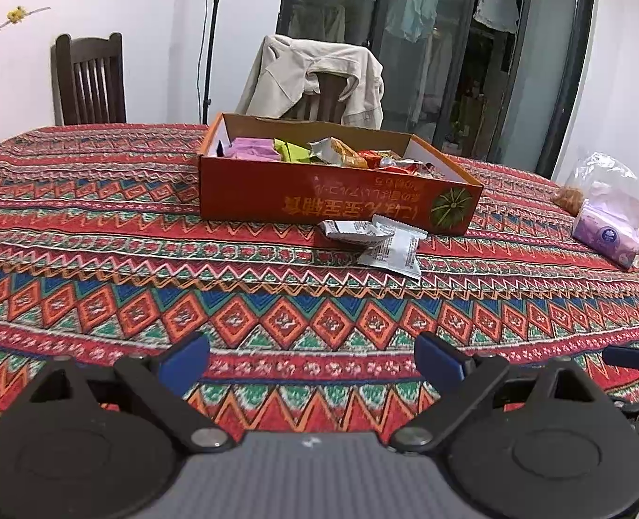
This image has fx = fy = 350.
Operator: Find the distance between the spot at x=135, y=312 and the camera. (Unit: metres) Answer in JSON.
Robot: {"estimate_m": 0.226}
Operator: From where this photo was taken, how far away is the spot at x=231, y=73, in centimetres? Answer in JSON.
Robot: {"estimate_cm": 166.7}
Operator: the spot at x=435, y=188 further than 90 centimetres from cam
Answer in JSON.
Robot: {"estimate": false}
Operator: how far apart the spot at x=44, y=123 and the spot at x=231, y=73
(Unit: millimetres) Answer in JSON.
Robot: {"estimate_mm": 1263}
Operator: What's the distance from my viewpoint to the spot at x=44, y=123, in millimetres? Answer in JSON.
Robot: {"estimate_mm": 621}
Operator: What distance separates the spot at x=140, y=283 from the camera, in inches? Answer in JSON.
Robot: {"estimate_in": 9.9}
